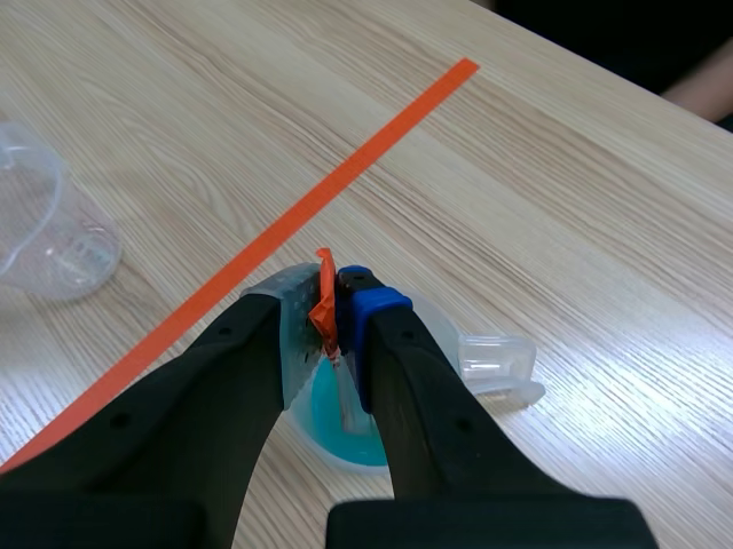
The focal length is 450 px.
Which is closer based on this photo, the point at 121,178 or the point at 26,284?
the point at 26,284

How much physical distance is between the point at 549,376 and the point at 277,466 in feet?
0.619

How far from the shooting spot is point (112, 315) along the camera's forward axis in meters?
0.346

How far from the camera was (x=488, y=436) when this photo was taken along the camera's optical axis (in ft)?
0.208

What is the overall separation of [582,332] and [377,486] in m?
0.171

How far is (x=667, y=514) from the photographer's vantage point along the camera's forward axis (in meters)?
0.261

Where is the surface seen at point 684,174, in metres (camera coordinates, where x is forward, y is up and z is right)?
(0.343, 0.076, 0.241)

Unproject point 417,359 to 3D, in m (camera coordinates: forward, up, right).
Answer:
(0.081, -0.016, 0.008)

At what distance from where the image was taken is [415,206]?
0.357 meters

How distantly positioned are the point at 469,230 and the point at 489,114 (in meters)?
0.114

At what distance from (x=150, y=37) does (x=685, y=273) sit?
545mm

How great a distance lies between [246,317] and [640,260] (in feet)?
1.037

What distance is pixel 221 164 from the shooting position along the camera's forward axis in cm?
39.4

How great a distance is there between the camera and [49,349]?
1.115 ft

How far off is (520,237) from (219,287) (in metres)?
0.233

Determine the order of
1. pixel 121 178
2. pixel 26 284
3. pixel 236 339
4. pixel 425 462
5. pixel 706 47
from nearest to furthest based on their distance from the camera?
pixel 425 462 < pixel 236 339 < pixel 26 284 < pixel 121 178 < pixel 706 47

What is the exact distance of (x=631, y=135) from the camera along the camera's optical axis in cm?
36.1

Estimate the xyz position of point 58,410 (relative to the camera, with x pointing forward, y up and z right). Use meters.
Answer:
(0.321, -0.100, -0.228)

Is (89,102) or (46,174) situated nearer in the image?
(46,174)

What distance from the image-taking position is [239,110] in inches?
16.39

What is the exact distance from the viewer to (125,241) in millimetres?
372

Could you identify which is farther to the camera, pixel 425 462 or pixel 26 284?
pixel 26 284

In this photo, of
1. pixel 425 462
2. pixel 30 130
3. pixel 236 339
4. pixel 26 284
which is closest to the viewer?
pixel 425 462
